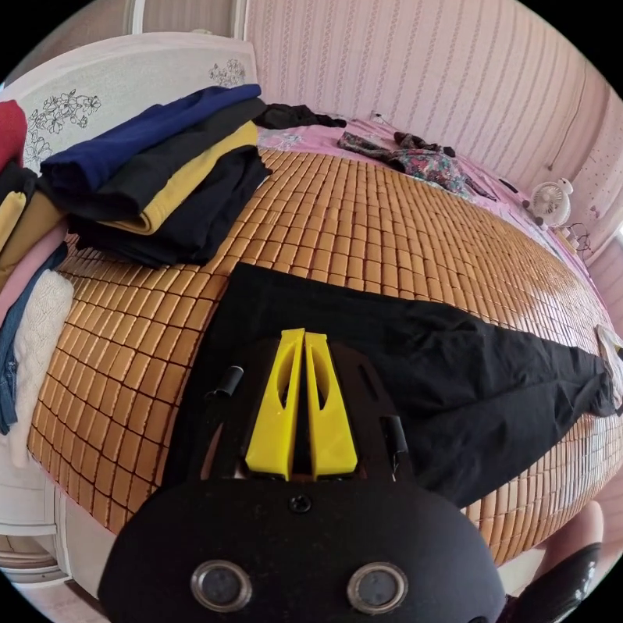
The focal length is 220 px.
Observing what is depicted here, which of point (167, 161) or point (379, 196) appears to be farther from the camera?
point (379, 196)

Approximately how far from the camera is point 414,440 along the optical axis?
0.172 meters

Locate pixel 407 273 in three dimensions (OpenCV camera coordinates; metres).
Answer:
(0.146, -0.059, 0.313)

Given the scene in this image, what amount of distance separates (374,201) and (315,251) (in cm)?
22.2

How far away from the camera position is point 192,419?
171 mm

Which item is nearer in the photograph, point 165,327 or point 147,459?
point 147,459

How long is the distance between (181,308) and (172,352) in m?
0.057

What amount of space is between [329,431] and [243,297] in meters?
0.209

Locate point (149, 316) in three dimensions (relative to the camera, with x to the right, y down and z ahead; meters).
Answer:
(-0.202, 0.002, 0.230)

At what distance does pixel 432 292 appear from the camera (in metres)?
0.301

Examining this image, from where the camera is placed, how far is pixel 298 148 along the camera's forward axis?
0.613m

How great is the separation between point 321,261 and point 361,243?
0.081 m

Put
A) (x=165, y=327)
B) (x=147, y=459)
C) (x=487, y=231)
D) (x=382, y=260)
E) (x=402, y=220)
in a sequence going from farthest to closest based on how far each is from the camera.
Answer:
(x=487, y=231)
(x=402, y=220)
(x=382, y=260)
(x=165, y=327)
(x=147, y=459)

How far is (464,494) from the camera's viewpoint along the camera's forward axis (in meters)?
0.140

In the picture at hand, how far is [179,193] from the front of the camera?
0.205m

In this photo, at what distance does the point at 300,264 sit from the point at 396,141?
106.5 cm

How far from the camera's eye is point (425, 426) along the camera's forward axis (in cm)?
18.0

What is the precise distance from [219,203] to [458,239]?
468 millimetres

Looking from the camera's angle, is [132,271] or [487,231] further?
[487,231]

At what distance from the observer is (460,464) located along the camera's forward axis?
15.7 cm

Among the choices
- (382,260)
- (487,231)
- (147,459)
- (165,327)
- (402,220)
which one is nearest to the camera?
(147,459)

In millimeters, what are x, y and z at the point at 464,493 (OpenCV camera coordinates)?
(159, 181, 141)

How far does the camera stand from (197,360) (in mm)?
207
